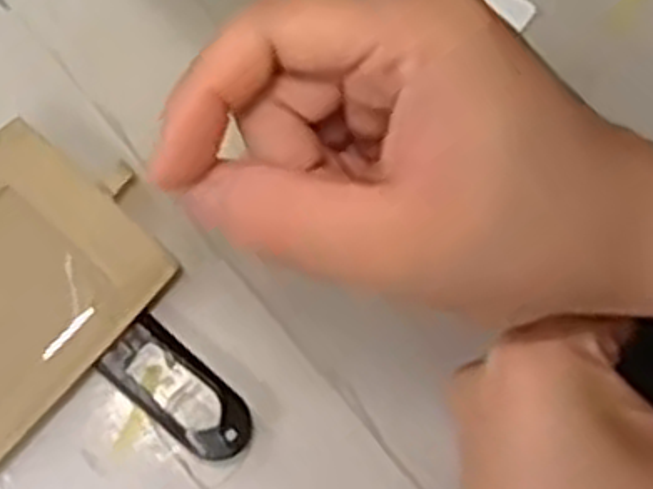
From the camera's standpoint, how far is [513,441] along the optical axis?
29.3 cm

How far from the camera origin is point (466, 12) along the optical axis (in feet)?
0.85

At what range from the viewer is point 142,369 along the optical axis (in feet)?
1.16

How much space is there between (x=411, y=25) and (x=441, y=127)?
0.93 inches

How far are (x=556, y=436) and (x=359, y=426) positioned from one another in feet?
0.28

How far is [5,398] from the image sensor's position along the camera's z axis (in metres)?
0.34

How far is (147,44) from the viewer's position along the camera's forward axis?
38.6 cm

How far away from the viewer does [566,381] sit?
29.4 centimetres

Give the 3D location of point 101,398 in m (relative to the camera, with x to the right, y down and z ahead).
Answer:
(-0.069, 0.047, 0.350)

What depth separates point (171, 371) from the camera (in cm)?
35.6

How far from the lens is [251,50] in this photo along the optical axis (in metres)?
0.26

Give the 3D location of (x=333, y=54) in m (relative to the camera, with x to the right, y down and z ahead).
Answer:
(0.001, -0.043, 0.257)

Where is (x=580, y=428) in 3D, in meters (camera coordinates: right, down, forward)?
(0.061, 0.044, 0.290)

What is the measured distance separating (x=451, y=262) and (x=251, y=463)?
12.3cm

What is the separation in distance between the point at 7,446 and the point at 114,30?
0.14 metres

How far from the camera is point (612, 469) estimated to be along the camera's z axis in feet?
0.94
